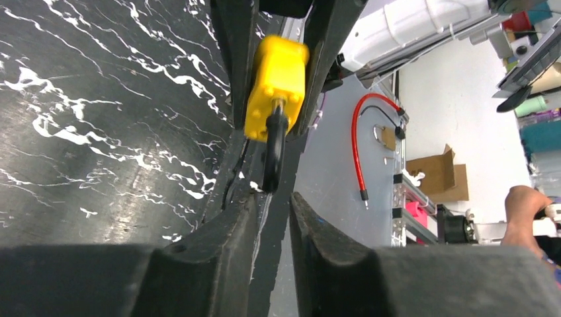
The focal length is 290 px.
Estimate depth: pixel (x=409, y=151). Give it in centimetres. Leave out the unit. 257.6
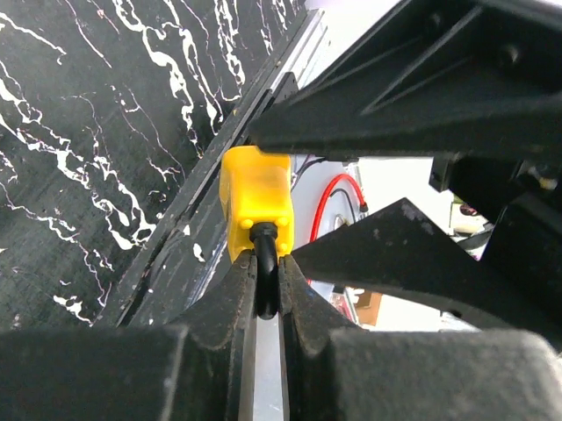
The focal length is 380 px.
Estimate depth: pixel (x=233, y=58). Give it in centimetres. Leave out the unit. 45.0
